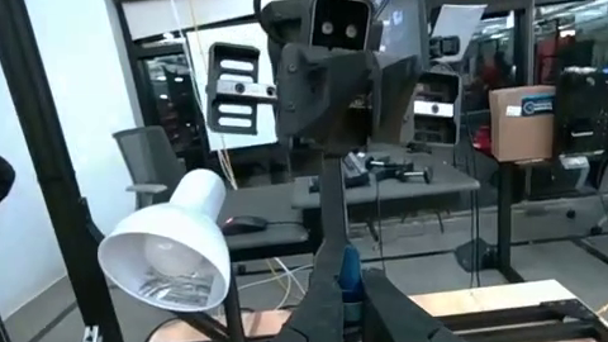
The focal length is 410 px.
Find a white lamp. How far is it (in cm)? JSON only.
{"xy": [164, 255], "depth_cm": 42.5}
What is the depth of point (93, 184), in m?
2.912
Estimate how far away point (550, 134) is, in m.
2.059
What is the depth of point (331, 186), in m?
0.620
